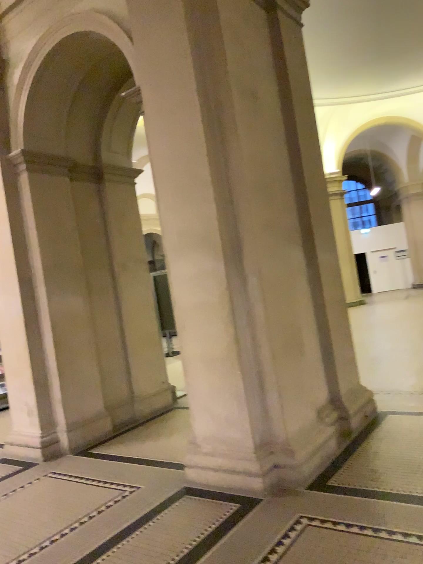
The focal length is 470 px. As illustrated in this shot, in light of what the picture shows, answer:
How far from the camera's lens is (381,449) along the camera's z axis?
369 cm

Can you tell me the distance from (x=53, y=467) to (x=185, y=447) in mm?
1285

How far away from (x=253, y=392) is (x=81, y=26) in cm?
351

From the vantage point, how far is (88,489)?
383cm

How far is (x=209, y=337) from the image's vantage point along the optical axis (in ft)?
11.5

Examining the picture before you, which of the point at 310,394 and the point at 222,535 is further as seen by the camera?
the point at 310,394

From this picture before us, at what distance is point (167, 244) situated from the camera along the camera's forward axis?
368cm

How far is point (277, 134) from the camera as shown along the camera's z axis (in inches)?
161

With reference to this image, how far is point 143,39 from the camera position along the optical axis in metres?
3.67

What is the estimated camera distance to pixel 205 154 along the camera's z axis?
3.42 metres

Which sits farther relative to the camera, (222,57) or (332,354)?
(332,354)

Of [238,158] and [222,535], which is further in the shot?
[238,158]

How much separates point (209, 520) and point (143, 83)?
10.6 feet

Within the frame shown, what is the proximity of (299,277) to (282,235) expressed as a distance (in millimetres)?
485

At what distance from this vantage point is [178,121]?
354 centimetres

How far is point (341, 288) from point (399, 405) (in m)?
1.26

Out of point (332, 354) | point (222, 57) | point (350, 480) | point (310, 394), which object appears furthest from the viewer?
point (332, 354)

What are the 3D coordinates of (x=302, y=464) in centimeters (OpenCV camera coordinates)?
(65, 135, 334)

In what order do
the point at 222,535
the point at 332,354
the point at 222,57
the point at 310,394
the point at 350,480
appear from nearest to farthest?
1. the point at 222,535
2. the point at 350,480
3. the point at 222,57
4. the point at 310,394
5. the point at 332,354

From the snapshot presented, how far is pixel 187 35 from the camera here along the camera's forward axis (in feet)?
11.3

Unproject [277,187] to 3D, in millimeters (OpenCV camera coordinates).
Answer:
(551, -727, 3846)

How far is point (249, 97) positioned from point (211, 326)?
183 cm

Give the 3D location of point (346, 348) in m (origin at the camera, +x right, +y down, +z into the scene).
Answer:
(1.31, 0.70, 4.52)
